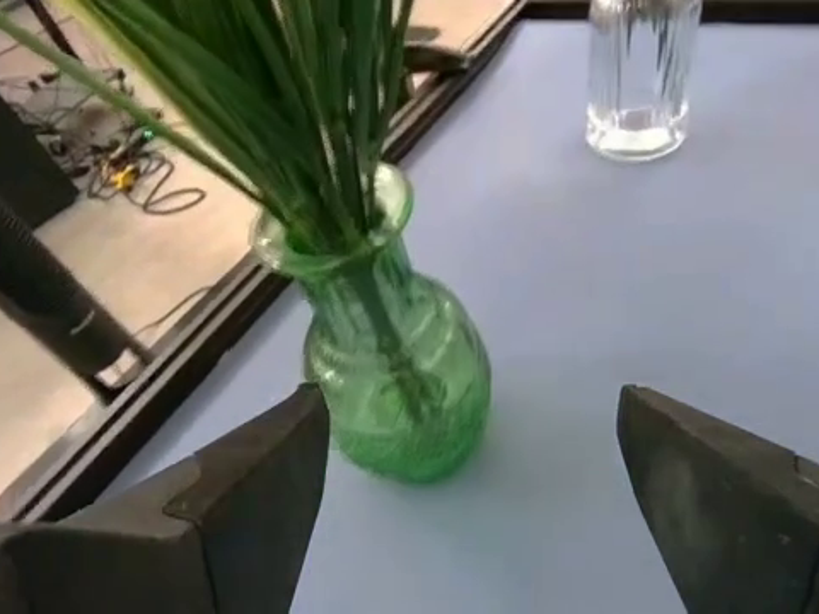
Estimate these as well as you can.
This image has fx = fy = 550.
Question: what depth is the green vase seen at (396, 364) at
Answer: 19 cm.

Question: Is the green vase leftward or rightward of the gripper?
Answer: Left.

